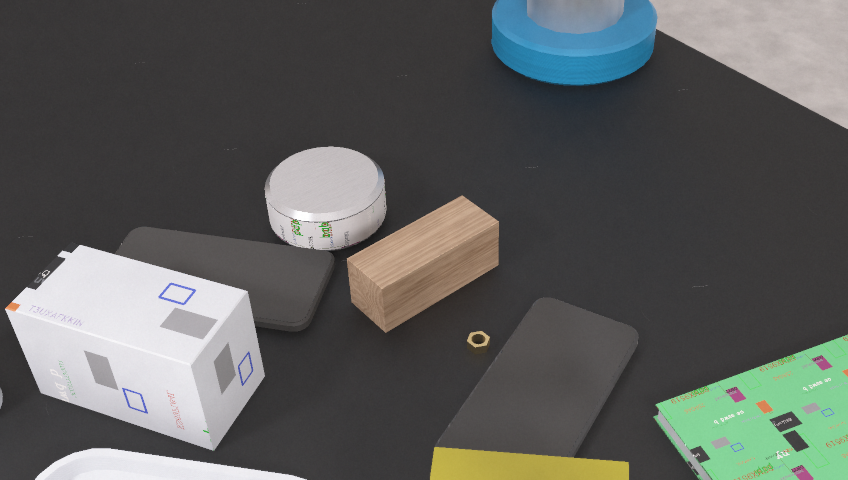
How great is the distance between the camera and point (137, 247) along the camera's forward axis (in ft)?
2.37

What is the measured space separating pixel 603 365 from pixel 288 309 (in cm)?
20.4

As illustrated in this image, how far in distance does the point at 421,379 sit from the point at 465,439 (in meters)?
0.06

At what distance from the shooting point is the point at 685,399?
59.8 centimetres

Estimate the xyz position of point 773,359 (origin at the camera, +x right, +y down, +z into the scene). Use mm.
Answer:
(215, 74, 635)

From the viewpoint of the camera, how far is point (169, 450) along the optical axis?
59.8 cm

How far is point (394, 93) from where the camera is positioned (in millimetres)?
873

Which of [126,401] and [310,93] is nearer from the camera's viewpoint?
[126,401]

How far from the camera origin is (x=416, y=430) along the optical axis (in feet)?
1.98

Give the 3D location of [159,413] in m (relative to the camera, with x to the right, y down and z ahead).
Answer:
(-0.152, 0.100, 0.593)

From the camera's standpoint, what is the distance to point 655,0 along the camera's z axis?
2310mm

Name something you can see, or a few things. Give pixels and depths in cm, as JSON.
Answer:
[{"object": "phone", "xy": [544, 383], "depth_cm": 61.6}, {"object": "block", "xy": [423, 262], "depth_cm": 65.3}]

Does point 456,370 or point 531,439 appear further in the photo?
point 456,370

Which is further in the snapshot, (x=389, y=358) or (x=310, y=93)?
(x=310, y=93)

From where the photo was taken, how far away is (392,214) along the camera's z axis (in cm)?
75.3

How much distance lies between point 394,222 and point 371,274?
10.6 centimetres

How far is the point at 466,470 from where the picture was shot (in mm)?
487

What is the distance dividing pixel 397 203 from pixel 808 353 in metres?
0.30
